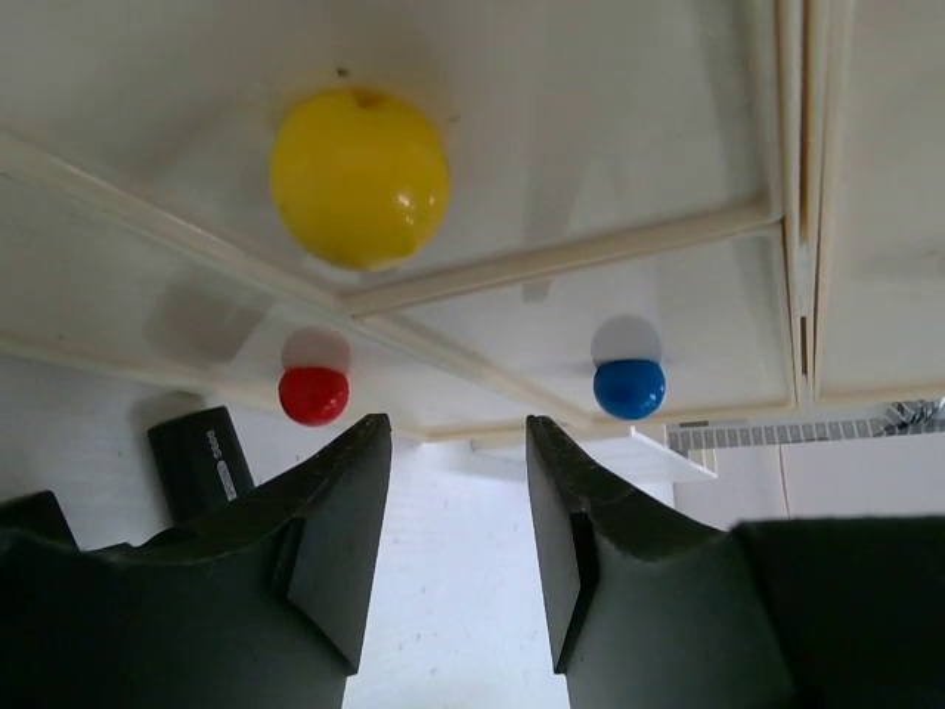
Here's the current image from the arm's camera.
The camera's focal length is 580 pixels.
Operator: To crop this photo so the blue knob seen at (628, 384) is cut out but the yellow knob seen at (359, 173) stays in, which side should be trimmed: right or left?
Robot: right
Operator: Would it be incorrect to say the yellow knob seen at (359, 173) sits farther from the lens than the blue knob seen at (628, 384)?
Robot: yes
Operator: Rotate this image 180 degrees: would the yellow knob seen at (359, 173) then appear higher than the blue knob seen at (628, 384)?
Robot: no
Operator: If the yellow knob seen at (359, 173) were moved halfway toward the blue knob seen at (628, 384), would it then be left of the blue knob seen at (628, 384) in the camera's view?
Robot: yes
